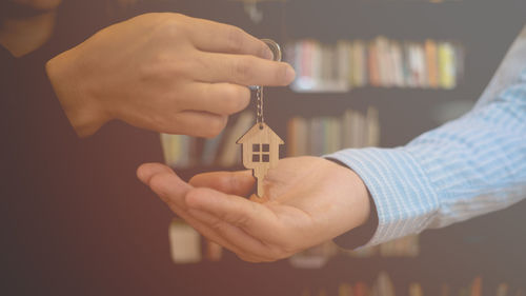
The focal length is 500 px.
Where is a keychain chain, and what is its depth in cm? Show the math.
Pixel: (260, 87)
Endpoints: (260, 127), (275, 41)
Apparent size = √((275 - 260)² + (127 - 41)²) = 87 px
Actual size ≈ 6.2 cm
Depth = focal length × actual size / apparent size = 500 × 6.2 / 87 = 35.6 cm
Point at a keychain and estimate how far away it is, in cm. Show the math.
Pixel: (261, 136)
Endpoints: (257, 193), (269, 39)
Apparent size = √((269 - 257)² + (193 - 39)²) = 154 px
Actual size ≈ 10.6 cm
Depth = focal length × actual size / apparent size = 500 × 10.6 / 154 = 34.4 cm
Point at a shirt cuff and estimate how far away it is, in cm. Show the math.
Pixel: (392, 190)
Endpoints: (364, 149), (421, 231)
Apparent size = √((421 - 364)² + (231 - 149)²) = 100 px
Actual size ≈ 8.1 cm
Depth = focal length × actual size / apparent size = 500 × 8.1 / 100 = 40.5 cm
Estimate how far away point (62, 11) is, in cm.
38.5
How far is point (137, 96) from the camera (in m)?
0.322
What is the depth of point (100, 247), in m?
0.441
